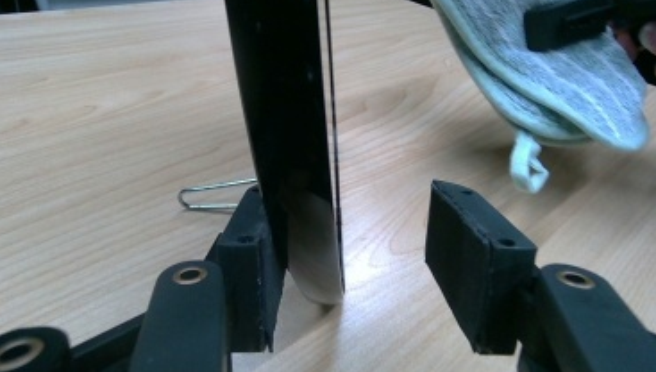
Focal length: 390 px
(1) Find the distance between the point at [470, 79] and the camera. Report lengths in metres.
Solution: Maybe 0.396 m.
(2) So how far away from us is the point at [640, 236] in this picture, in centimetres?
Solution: I'd estimate 23.3 cm.
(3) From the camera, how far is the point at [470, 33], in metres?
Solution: 0.232 m, roughly.
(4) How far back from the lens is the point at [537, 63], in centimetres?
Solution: Somewhere near 22.4 cm.
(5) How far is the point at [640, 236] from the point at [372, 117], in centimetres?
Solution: 19.0 cm or so.
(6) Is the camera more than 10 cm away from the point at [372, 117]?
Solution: Yes
